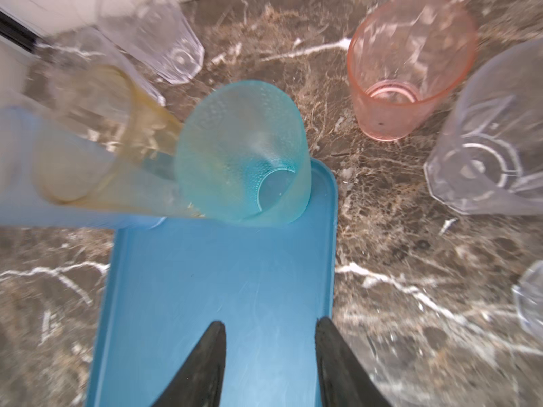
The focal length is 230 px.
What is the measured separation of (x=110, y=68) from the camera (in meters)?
0.137

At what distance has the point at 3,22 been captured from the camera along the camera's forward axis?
437 mm

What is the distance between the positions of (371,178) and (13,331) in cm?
54.7

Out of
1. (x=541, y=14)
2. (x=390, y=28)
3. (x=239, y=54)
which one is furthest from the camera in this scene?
(x=239, y=54)

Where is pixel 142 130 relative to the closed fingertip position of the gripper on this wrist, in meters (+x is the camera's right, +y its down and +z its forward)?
(-0.076, -0.090, 0.040)

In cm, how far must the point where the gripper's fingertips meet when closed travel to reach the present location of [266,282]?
13.4

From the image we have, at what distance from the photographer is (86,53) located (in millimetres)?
392

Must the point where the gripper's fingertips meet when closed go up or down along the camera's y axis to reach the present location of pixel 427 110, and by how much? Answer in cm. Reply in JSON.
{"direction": "up", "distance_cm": 10.9}

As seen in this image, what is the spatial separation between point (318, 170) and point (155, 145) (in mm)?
145

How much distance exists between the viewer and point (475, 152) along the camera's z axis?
0.192 meters

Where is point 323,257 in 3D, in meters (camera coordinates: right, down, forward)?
(0.048, 0.047, 0.214)

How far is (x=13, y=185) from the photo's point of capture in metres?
0.152

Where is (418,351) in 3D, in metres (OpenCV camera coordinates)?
(0.119, 0.112, 0.185)

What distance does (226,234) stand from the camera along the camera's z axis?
249mm

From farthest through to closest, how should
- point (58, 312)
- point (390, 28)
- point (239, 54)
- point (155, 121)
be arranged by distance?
point (58, 312) → point (239, 54) → point (390, 28) → point (155, 121)

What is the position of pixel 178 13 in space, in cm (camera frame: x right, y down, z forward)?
(-10.3, -19.7, 25.1)

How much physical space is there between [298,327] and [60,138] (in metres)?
0.234

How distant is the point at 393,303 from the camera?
19.5 centimetres

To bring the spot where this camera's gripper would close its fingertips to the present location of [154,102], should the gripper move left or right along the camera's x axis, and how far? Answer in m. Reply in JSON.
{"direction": "left", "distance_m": 0.075}

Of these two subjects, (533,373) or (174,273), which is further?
(174,273)

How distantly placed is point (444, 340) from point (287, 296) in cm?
12.8

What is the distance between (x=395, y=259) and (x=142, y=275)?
10.94 inches

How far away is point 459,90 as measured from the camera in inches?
7.99

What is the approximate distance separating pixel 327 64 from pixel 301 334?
0.258m

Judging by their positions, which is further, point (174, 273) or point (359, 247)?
point (174, 273)

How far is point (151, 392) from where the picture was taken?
250 millimetres
